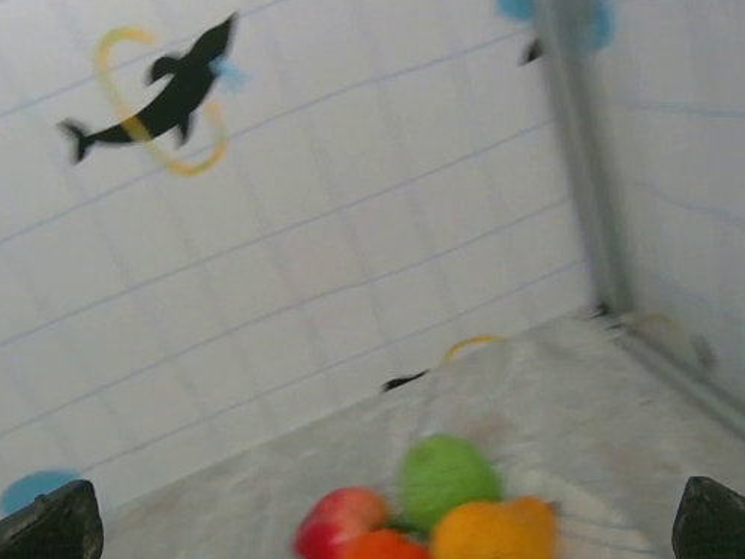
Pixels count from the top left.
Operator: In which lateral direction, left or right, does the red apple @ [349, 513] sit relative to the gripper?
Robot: left
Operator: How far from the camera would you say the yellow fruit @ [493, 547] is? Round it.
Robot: approximately 31 cm
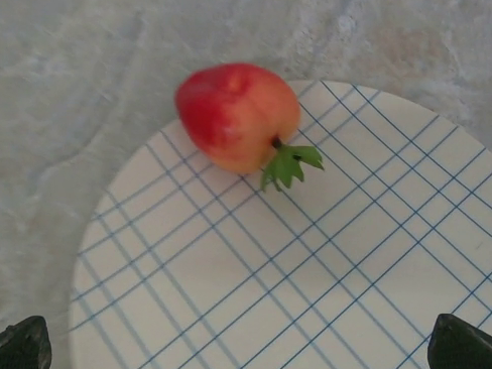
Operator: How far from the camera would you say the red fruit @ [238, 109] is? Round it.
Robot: approximately 20 cm
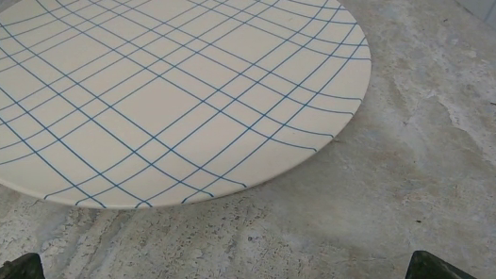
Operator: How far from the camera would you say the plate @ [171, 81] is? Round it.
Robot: approximately 21 cm
